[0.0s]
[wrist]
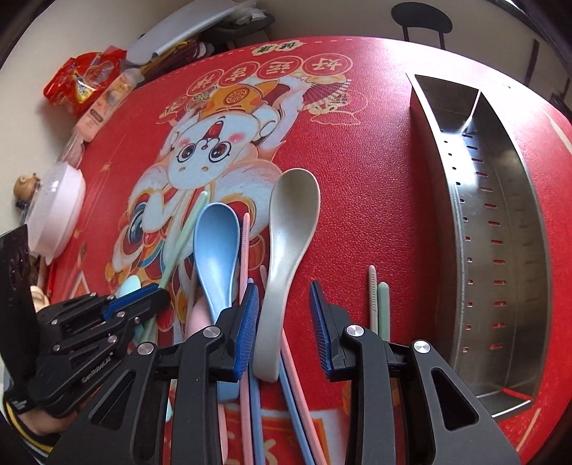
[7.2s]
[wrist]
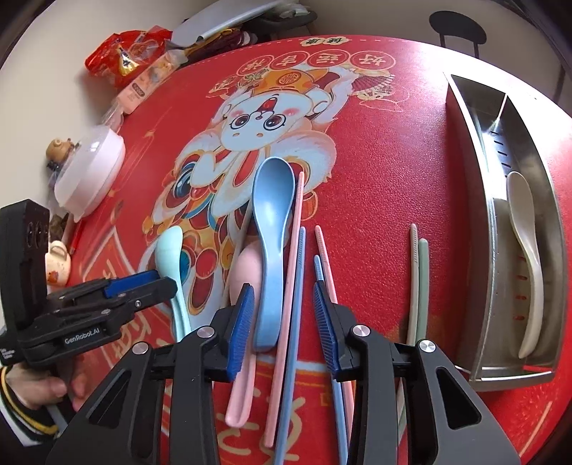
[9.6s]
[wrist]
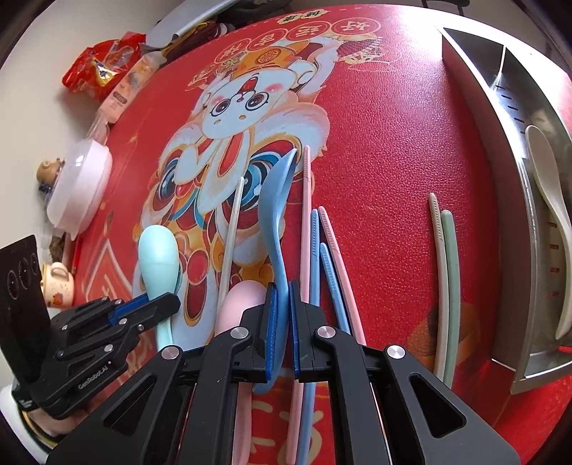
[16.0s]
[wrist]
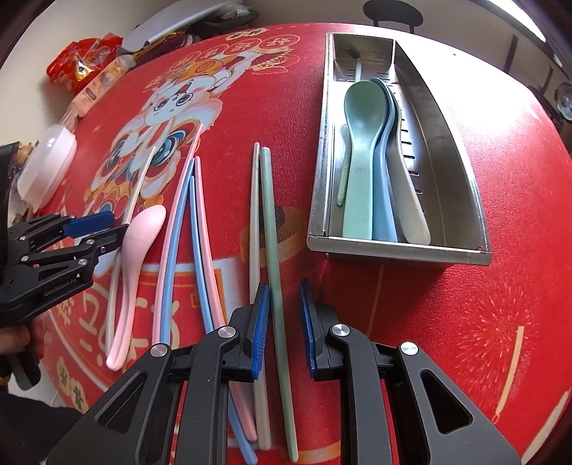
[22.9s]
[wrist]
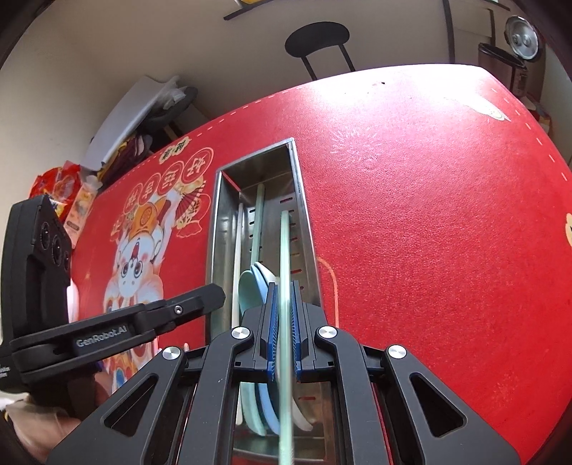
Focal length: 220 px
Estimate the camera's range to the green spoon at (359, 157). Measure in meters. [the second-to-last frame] 0.126
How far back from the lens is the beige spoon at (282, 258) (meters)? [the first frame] 0.135
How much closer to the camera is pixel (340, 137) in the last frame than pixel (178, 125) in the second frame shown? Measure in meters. 0.074
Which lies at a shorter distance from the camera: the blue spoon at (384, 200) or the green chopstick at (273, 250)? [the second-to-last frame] blue spoon
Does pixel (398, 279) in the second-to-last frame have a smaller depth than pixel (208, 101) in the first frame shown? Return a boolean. True
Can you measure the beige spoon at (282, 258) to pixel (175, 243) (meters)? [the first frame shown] 0.114
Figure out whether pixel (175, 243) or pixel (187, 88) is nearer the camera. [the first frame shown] pixel (175, 243)
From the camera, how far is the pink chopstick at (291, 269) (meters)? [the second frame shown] 0.153
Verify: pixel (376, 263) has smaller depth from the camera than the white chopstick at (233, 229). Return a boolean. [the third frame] True
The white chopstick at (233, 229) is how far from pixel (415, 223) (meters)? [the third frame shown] 0.121
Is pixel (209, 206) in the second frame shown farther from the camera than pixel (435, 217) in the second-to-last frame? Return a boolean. True
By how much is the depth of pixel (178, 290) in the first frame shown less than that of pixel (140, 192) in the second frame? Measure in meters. 0.103
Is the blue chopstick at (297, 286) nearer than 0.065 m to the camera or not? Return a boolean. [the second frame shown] False
